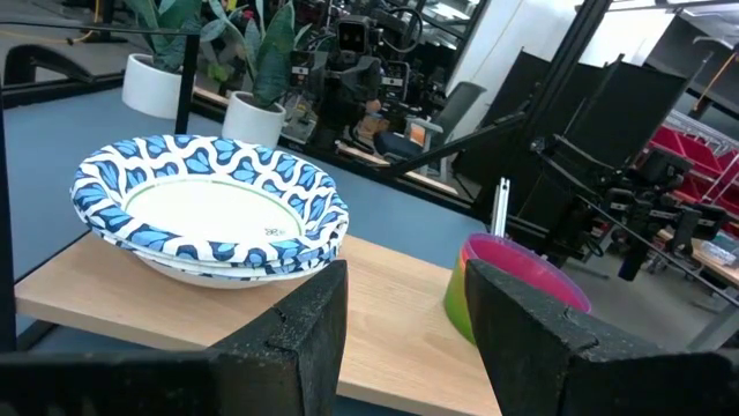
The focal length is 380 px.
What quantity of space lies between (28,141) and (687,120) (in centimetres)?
661.3

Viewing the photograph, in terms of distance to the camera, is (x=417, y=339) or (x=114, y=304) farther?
(x=417, y=339)

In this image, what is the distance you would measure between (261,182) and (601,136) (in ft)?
12.31

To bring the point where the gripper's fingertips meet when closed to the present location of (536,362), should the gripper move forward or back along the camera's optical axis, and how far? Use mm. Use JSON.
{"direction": "back", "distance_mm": 40}

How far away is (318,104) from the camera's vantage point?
74.0 centimetres

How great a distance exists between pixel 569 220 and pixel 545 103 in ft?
0.94

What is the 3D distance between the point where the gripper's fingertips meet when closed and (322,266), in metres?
0.17

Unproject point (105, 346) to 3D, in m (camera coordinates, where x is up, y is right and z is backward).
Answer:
(-0.084, -0.166, -0.230)

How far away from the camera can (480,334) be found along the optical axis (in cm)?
9.4

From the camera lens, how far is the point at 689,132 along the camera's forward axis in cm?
498.1

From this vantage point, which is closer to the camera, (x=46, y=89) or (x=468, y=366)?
(x=468, y=366)

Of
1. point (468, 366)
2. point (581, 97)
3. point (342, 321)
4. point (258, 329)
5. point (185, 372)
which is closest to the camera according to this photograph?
point (185, 372)

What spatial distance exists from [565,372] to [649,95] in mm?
4029

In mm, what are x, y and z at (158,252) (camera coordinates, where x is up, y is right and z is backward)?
(-23, -119, -207)

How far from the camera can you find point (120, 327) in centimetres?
21.4

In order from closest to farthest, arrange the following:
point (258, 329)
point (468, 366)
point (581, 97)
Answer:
1. point (258, 329)
2. point (468, 366)
3. point (581, 97)

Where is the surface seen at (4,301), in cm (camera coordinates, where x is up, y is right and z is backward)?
(-4.8, -19.8, -19.9)

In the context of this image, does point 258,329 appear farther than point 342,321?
No

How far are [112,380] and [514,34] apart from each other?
4.67 m

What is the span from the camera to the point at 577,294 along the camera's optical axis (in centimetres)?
35.3

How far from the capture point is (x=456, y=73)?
408.2 cm

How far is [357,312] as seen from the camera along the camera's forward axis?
0.989 feet

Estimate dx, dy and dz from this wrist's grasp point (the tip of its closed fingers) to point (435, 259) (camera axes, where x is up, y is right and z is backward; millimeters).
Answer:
(-58, 91, -489)

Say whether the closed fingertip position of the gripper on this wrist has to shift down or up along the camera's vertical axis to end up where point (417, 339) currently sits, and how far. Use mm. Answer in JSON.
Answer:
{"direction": "down", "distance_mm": 85}

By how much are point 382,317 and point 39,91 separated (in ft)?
1.90

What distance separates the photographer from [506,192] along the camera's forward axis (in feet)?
2.71

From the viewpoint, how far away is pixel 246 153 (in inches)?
14.14
